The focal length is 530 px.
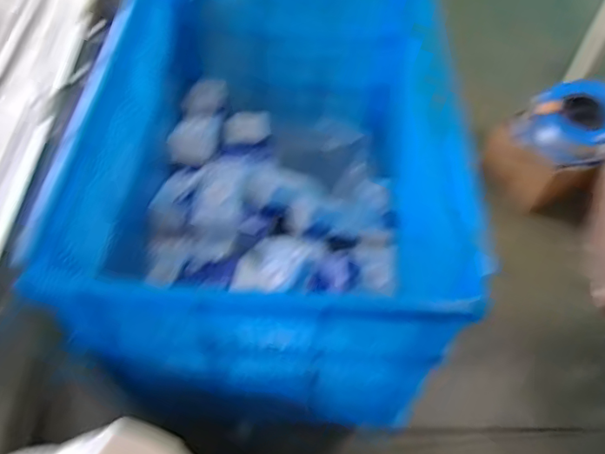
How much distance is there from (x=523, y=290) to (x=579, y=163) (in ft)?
1.742

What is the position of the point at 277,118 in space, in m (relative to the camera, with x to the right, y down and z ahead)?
(-0.066, -0.286, 1.362)

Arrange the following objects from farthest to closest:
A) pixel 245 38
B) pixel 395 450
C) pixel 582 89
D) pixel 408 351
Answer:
1. pixel 582 89
2. pixel 395 450
3. pixel 245 38
4. pixel 408 351

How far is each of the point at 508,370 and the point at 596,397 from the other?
27.7 centimetres

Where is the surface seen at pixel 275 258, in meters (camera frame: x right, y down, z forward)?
(-0.055, 0.062, 1.082)

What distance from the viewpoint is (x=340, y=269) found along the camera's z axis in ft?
3.582

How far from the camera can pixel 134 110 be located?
37.51 inches

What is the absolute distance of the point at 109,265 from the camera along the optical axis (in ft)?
3.533

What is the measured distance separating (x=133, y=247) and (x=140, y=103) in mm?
306

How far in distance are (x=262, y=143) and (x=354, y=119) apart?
0.251 metres

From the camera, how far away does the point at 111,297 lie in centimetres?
73.6

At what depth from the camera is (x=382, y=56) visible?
1307 mm

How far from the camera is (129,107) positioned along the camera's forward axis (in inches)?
36.63

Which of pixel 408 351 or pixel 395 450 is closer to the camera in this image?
pixel 408 351

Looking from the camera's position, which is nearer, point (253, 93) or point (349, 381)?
point (349, 381)

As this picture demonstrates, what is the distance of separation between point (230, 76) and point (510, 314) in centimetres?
138.0

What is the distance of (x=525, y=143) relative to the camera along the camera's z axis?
214.5cm

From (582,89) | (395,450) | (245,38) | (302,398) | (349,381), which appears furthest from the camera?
(582,89)

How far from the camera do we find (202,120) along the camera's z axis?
130.2 centimetres

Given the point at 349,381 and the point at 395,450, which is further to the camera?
the point at 395,450

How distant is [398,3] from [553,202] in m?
1.221

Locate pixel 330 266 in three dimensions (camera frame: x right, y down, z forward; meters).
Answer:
(0.057, 0.079, 1.091)

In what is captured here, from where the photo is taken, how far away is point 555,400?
71.48 inches
